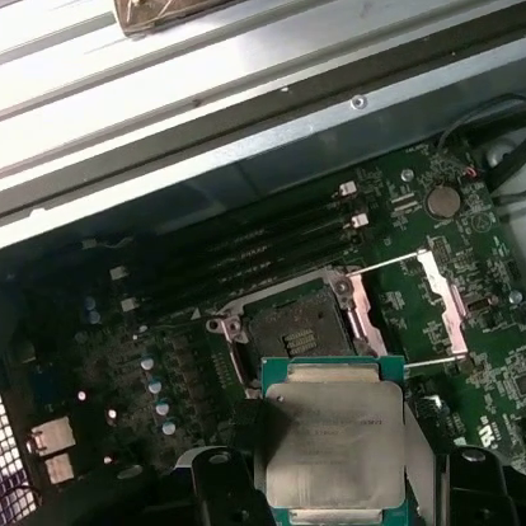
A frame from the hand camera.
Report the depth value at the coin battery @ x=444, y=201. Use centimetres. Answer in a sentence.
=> The camera sees the coin battery @ x=444, y=201 at a depth of 31.1 cm.
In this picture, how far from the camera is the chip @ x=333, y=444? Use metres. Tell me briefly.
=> From the lens, the chip @ x=333, y=444 is about 0.154 m away.
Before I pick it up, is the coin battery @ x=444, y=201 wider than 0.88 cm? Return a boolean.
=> True
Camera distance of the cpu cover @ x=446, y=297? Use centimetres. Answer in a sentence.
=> Relative to the camera, the cpu cover @ x=446, y=297 sits at a depth of 27.2 cm.
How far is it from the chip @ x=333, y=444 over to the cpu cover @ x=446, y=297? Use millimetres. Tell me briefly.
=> Straight-line distance, the chip @ x=333, y=444 to the cpu cover @ x=446, y=297: 139 mm.
